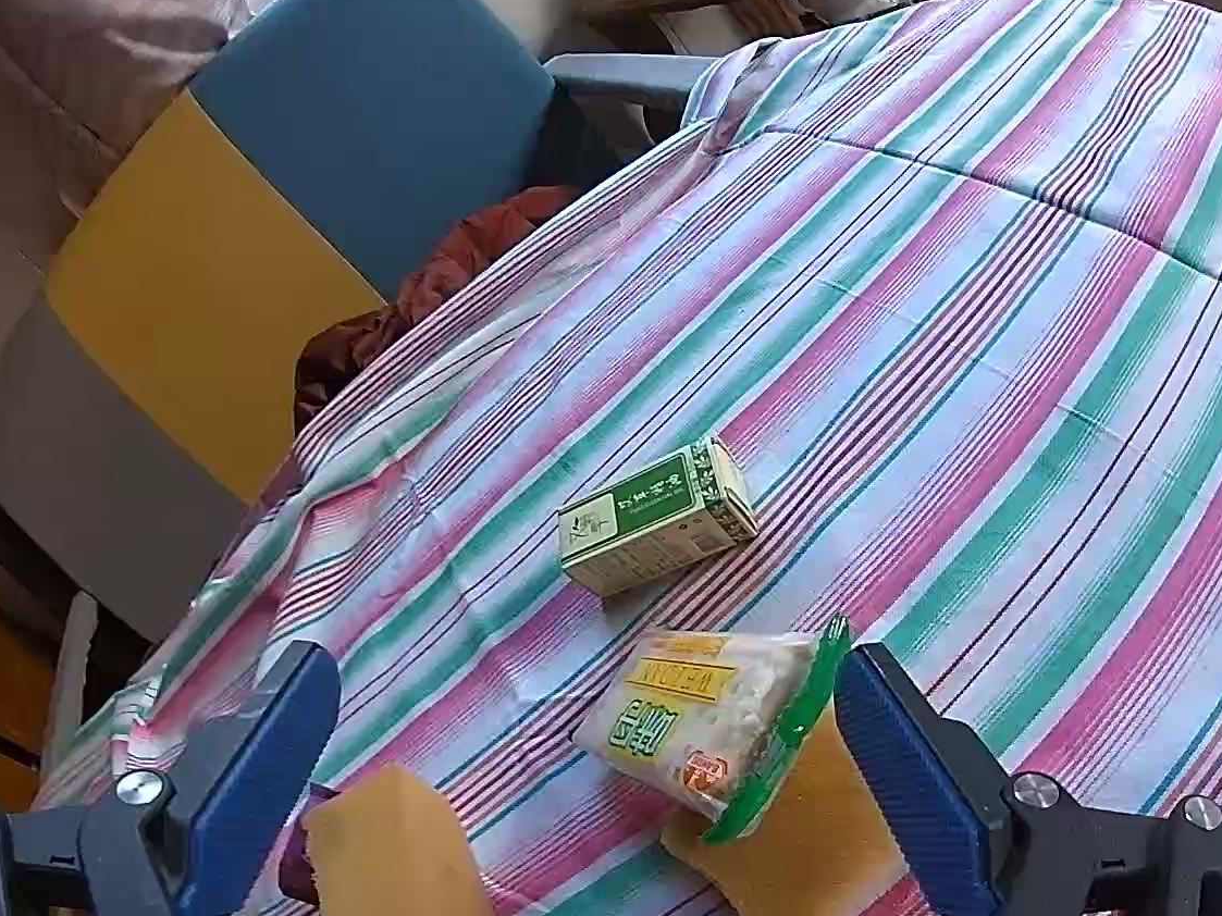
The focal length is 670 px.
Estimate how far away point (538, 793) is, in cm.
23.0
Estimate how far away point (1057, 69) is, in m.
0.273
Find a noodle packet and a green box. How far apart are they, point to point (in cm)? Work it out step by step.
Noodle packet: at (713, 721), depth ≈ 14.9 cm
Green box: at (654, 529), depth ≈ 23.5 cm
Gap across the image ≈ 3.8 cm
Depth gap = 23.5 - 14.9 = 8.6 cm
Straight-line distance = sqrt(gap across the image^2 + depth gap^2) = sqrt(3.8^2 + 8.6^2) = 9.4 cm
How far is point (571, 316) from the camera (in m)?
0.398
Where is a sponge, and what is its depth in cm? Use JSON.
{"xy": [405, 878], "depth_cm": 17.6}
